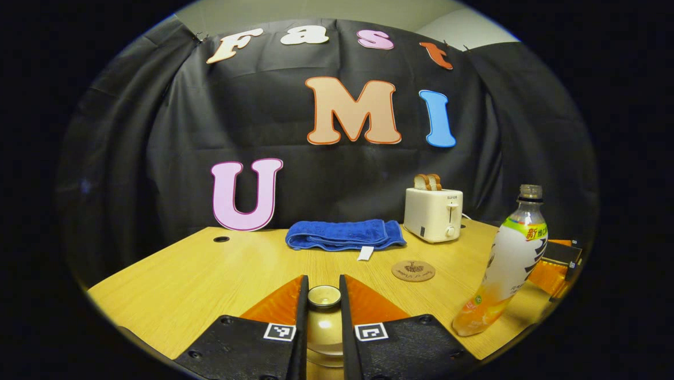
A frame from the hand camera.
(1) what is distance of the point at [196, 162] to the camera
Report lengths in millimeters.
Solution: 572mm
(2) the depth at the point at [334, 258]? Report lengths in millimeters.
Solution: 395mm
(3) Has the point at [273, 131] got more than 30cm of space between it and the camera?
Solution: Yes
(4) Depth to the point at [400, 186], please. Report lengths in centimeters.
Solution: 64.6cm
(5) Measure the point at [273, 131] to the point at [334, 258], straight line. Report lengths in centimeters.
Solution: 52.1cm
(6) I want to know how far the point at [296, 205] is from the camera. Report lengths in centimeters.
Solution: 63.3cm
